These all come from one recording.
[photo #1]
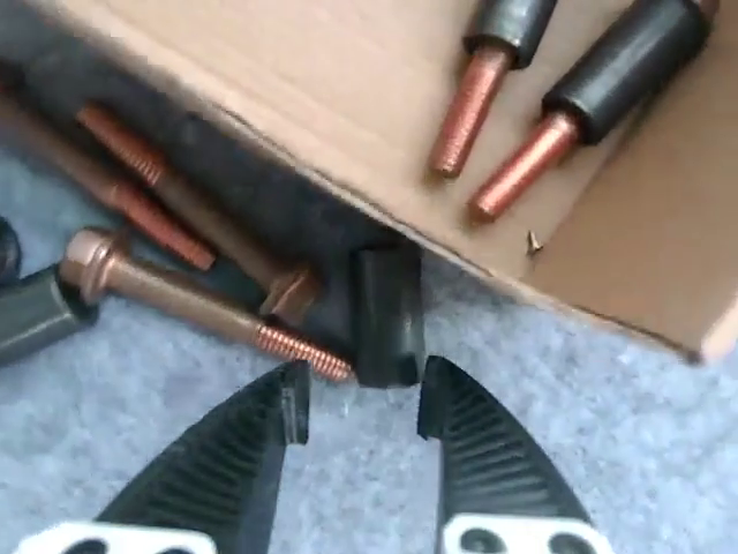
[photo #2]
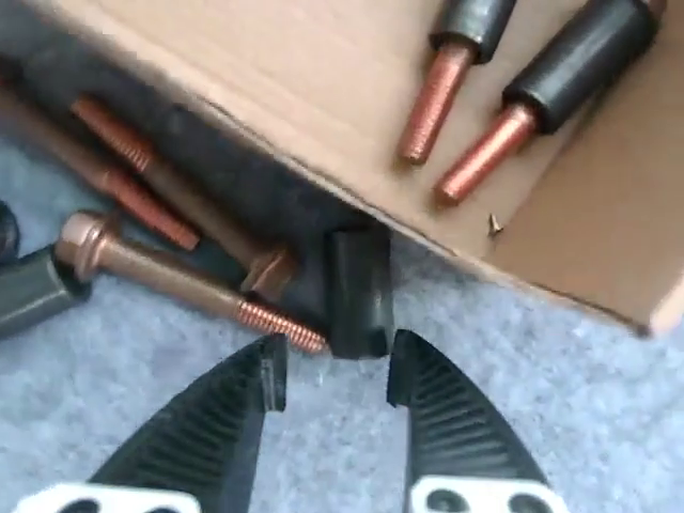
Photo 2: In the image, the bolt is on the left.
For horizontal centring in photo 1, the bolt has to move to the right.
